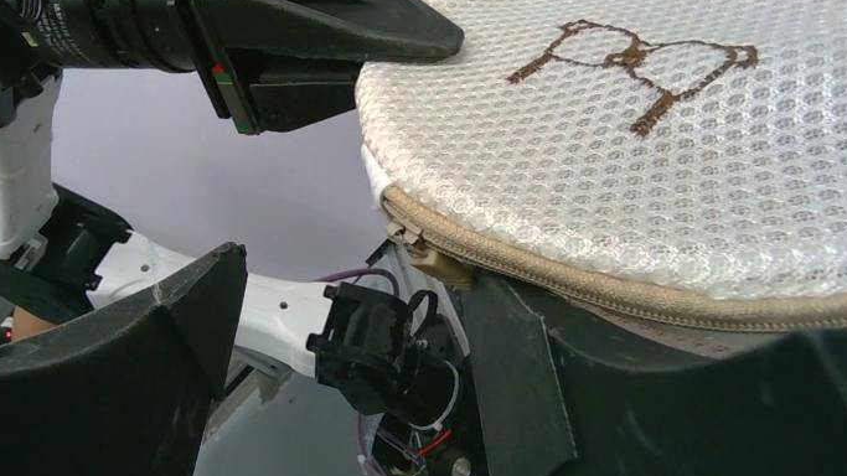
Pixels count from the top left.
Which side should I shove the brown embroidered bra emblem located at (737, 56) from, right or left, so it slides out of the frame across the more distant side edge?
Right.

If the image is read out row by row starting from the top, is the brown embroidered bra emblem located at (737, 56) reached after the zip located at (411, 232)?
No.

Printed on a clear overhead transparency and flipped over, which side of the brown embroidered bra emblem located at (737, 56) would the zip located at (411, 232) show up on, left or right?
Right.

